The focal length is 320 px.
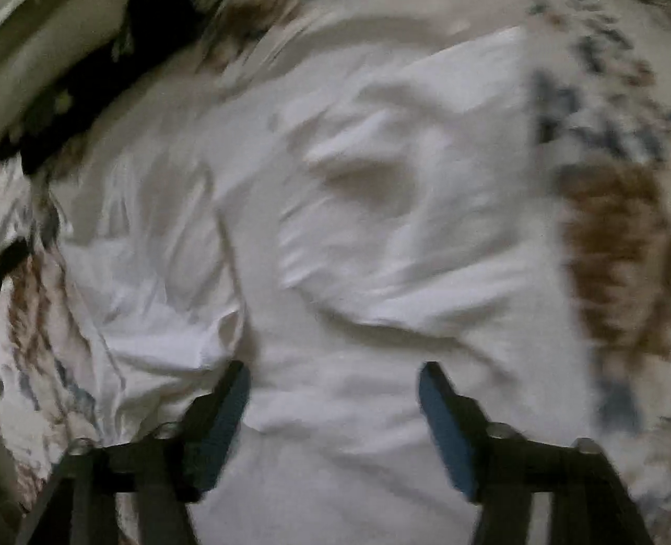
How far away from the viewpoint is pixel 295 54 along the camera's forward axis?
0.170 meters

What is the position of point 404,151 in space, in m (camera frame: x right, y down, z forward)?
(0.034, -0.061, 0.150)

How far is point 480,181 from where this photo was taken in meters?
0.141

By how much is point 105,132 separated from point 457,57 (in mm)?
274

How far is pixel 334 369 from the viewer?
156 millimetres

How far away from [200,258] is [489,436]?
0.163m

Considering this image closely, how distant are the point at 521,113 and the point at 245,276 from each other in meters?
0.177

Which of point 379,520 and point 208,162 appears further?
point 208,162

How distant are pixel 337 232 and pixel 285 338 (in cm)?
6.0

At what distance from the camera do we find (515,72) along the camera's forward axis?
0.140 metres

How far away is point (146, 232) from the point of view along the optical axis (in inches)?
7.12

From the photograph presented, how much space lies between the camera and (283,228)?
16.3 centimetres

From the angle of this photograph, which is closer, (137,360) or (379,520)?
(379,520)

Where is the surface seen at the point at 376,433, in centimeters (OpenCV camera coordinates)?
(2.1, 8.2, 14.8)

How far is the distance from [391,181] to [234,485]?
0.636 ft

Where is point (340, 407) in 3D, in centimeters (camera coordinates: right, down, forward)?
(0.2, 6.9, 15.4)

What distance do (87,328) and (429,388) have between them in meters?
0.239

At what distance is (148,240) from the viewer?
18.0 cm

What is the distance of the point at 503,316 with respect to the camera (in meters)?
0.136

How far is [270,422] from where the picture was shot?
0.161 m

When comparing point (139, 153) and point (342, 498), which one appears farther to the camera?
point (139, 153)
